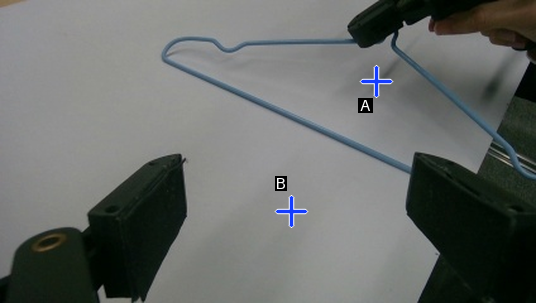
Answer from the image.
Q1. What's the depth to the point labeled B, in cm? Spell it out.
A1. Nineteen centimetres

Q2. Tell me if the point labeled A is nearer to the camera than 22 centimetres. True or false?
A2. False

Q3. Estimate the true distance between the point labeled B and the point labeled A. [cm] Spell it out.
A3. Eighteen centimetres

